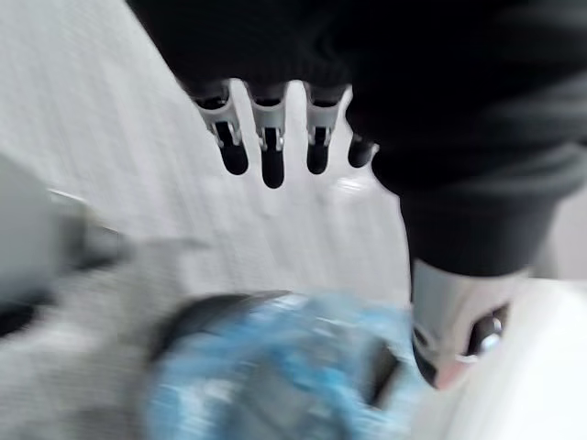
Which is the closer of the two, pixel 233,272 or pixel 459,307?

pixel 459,307

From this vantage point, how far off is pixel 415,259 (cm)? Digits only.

6.7

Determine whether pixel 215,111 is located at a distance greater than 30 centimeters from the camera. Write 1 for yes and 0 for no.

0

